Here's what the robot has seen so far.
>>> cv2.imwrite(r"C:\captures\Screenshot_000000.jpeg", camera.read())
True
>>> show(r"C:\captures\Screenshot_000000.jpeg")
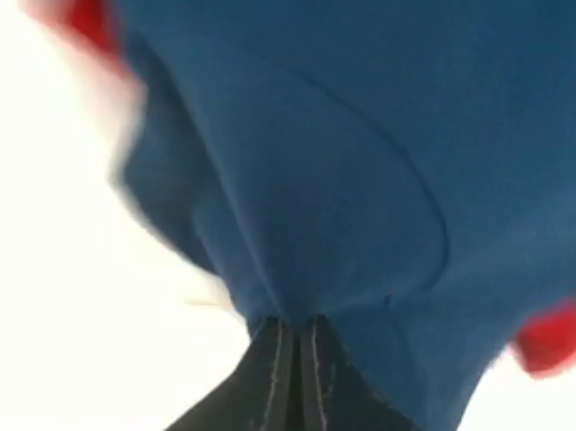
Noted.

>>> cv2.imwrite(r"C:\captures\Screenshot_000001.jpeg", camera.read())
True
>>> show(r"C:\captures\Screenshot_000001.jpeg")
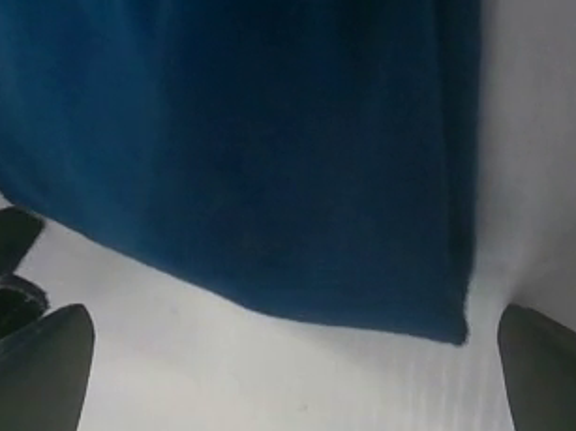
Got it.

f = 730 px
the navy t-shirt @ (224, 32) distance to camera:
147 millimetres
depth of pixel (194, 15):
148 millimetres
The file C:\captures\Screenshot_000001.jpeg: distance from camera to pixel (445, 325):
155 millimetres
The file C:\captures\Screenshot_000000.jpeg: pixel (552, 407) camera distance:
383 millimetres
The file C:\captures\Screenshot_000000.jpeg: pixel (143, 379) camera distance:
400 millimetres
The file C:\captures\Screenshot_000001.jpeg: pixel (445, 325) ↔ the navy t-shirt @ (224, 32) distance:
76 millimetres
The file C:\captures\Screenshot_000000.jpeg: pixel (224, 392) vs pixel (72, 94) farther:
pixel (72, 94)
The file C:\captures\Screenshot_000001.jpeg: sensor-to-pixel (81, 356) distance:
143 millimetres
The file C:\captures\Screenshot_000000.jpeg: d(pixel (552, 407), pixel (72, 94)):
310 millimetres
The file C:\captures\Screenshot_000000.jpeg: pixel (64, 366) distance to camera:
403 millimetres
